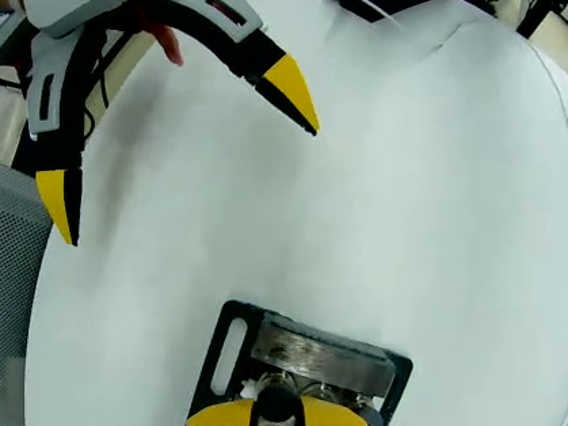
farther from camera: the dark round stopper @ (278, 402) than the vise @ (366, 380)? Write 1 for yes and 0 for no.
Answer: 0
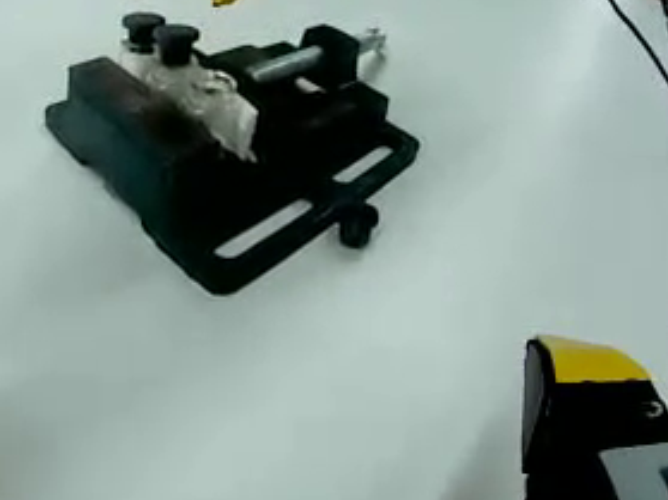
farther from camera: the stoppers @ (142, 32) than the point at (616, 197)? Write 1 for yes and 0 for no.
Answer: 0
